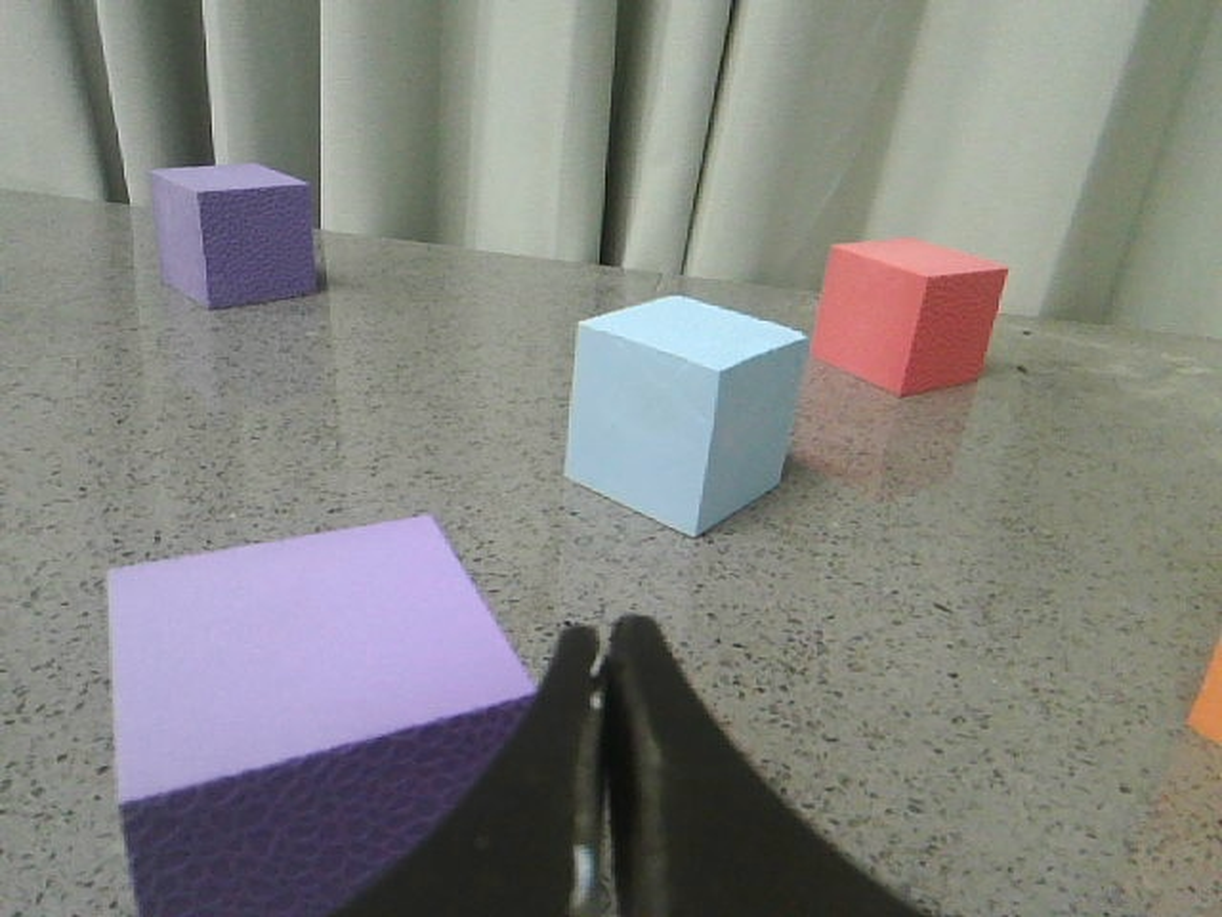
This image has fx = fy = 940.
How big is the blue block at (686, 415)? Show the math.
True size ≈ 8.3 cm
Endpoints: (570, 389), (788, 438)
Apparent size = √((788 − 570)² + (438 − 389)²) = 223 px
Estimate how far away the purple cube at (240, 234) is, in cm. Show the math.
True size ≈ 7.8 cm
Endpoints: (158, 239), (311, 230)
Apparent size = √((311 − 158)² + (239 − 230)²) = 153 px
Distance = focal length × true size / apparent size = 940 × 7.8 / 153 = 47.9 cm
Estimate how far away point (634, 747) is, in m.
0.086
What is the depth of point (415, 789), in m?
0.148
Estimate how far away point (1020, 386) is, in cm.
48.3
